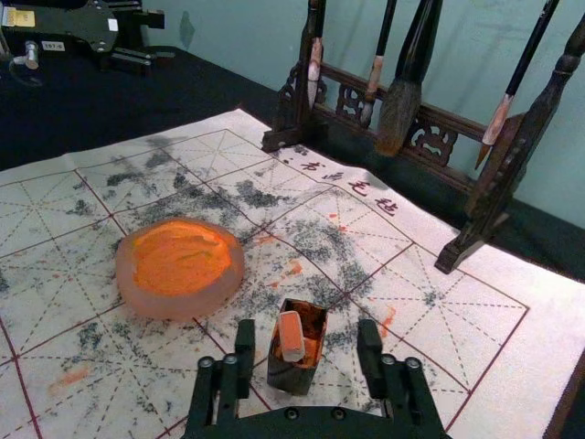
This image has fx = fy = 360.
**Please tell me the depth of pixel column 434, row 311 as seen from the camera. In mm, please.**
Close to 266 mm.

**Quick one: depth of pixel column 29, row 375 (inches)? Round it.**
It's 8 in away.

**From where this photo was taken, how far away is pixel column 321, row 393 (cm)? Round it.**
It's roughly 21 cm from the lens.

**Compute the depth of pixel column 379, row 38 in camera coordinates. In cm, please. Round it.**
About 32 cm from the camera.

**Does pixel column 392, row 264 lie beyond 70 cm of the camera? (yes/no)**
no

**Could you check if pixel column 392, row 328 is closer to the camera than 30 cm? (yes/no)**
yes

